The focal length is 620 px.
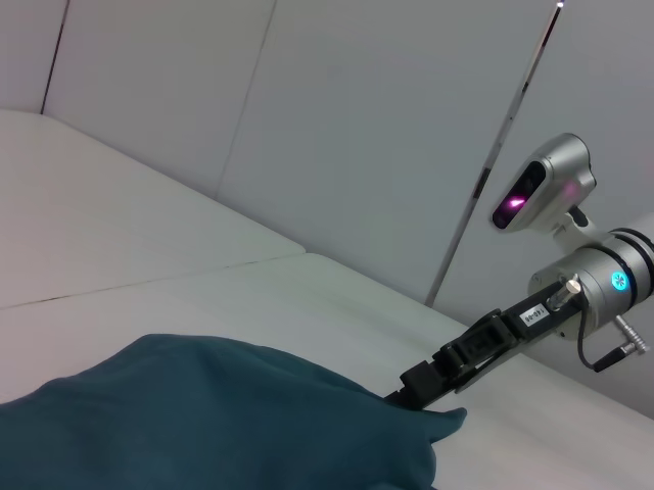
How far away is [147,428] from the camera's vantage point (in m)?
0.379

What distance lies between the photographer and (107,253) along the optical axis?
2.061 ft

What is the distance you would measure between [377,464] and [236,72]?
2.224ft

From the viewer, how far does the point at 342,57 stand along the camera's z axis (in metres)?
0.862

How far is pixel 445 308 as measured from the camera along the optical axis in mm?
842

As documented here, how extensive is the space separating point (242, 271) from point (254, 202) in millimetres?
252

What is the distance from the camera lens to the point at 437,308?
845 mm

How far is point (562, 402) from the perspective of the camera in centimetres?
68.5

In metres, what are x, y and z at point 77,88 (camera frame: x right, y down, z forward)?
(-0.418, -0.277, 1.079)

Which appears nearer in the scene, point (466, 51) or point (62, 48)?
point (466, 51)

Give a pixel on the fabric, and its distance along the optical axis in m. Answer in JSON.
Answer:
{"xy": [203, 423], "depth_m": 0.403}

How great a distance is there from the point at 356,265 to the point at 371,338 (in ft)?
0.778

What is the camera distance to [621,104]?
0.724 meters

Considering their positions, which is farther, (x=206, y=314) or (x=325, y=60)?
(x=325, y=60)

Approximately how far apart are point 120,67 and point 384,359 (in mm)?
703

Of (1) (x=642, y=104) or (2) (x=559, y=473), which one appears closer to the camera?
(2) (x=559, y=473)

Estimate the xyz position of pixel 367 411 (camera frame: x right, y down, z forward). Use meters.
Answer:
(0.034, 0.119, 0.454)

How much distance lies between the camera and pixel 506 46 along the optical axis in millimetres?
769
